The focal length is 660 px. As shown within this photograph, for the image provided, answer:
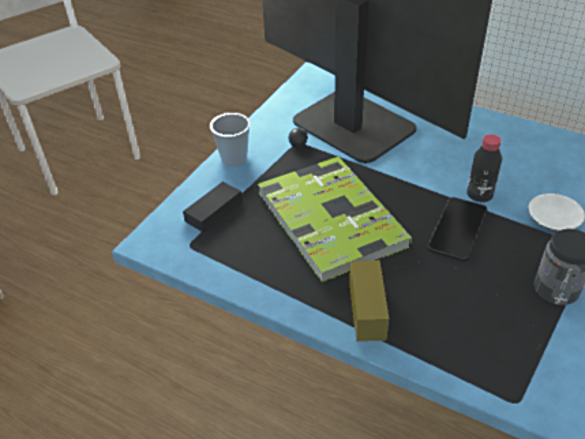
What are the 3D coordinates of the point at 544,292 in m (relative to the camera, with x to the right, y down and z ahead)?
(0.387, 0.112, 1.001)

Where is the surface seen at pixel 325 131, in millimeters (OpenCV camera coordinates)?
(67, -179, 1342)

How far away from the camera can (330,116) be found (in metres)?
1.380

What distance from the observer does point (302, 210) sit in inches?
45.25

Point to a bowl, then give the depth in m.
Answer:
[557, 212], 1.154 m

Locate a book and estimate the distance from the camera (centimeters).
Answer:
(333,217), 113.4 centimeters

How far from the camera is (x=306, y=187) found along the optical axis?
1194 mm

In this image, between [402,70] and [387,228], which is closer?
[387,228]

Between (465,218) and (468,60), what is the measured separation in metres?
0.267

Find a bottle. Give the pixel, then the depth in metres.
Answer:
[484, 169], 1.136 metres

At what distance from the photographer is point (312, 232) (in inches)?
43.64

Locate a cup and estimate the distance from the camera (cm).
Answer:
(231,145), 123.8 cm

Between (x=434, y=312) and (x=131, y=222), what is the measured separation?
178.3 centimetres

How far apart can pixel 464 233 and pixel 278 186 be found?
339 millimetres

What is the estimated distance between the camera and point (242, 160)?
4.194ft

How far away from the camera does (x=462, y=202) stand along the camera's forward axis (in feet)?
3.851

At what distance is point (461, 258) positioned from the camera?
3.531 feet

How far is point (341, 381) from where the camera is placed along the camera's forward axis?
6.600 feet

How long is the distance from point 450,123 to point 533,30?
1.061ft
